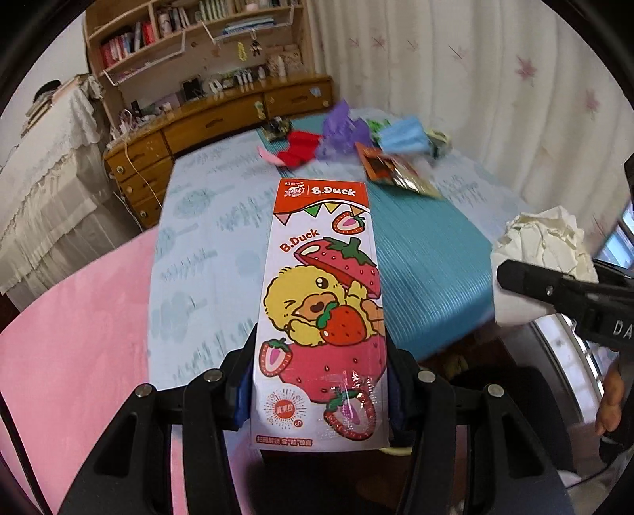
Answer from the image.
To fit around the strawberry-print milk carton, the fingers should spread 49 mm.
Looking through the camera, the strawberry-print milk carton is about 79 mm away.
